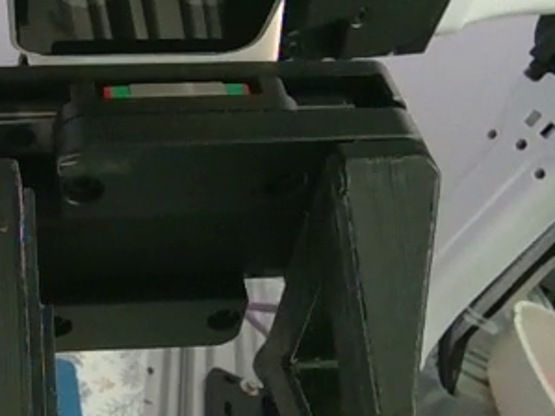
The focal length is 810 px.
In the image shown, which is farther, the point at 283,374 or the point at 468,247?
the point at 468,247

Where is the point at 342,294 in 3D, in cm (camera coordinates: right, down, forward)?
(1.1, 1.5, 15.1)

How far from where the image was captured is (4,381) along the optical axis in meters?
0.12

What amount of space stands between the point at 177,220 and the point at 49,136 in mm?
32

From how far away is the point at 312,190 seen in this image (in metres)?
0.17

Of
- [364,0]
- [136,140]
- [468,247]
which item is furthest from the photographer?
[468,247]

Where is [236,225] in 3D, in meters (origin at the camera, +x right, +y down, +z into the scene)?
(-0.009, 0.004, 0.176)

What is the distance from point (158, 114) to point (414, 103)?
0.68 meters

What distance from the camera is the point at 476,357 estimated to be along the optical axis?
0.92 metres

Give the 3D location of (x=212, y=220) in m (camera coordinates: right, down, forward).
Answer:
(-0.014, 0.003, 0.173)

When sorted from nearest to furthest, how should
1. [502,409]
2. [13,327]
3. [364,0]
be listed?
[13,327] → [364,0] → [502,409]

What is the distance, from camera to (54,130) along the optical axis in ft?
0.51

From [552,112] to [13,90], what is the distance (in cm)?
36.0

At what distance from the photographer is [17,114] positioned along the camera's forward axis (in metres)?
0.16

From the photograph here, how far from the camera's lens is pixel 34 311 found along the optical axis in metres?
0.13

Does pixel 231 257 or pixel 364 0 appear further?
pixel 364 0

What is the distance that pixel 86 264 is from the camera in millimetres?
175

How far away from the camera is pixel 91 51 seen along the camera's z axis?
0.472 feet

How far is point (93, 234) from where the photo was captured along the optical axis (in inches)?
6.61

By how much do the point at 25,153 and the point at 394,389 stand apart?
0.08 m

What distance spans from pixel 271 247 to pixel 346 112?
0.04 metres

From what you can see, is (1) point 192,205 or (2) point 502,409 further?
(2) point 502,409

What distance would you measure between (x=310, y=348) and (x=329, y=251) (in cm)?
2.8
